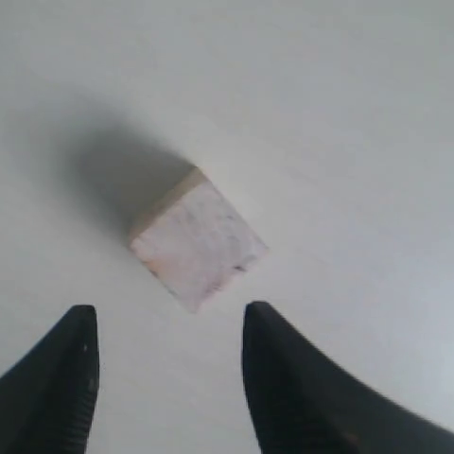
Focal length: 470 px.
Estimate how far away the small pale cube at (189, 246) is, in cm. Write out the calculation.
True span: about 3.9 cm
Edge pixels: (156, 276), (233, 208)
Span in the image = sqrt((233 - 156)^2 + (276 - 208)^2) = 103 px
Distance = focal length * true span / span in the image = 470 * 3.9 / 103 = 17.8 cm
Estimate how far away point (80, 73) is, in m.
0.197
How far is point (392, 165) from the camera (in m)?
0.207
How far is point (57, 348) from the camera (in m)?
0.093
